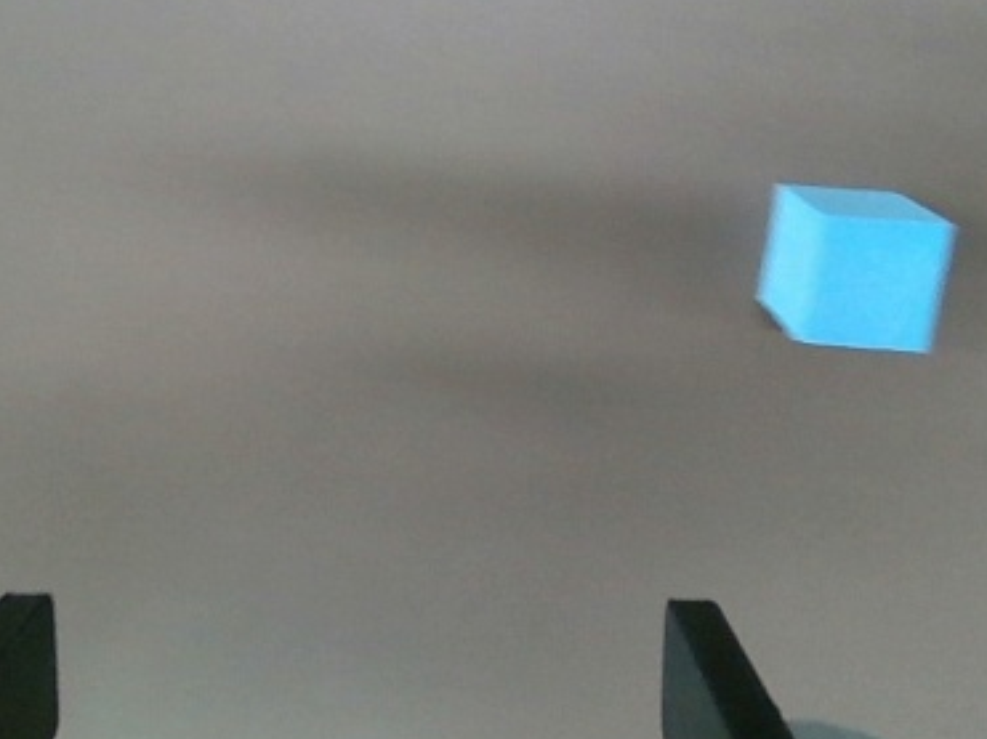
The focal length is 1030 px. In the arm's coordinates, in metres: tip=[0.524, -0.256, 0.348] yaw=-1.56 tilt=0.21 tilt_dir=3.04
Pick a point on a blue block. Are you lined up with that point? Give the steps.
Blue block: at (855, 259)
Going straight down, the gripper lands at: (421, 153)
Offset right in the image: about 0.185 m
Offset up in the image: about -0.034 m
Image right, in the arm's axes = (cos(yaw), sin(yaw)) = (cos(-1.56), sin(-1.56)) = (0.011, -1.000)
Image up, in the arm's axes = (-sin(yaw), cos(yaw)) = (1.000, 0.011)
Move = offset right * image right + offset up * image up = 0.185 * (0.011, -1.000) + (-0.034) * (1.000, 0.011) = (-0.032, -0.185) m
New position = tip + move = (0.524, -0.256) + (-0.032, -0.185) = (0.492, -0.441) m
Length of the move = sqrt((-0.032)^2 + (-0.185)^2) = 0.188 m
Lined up (within 0.02 m)? 0.188 >= 0.02, so no
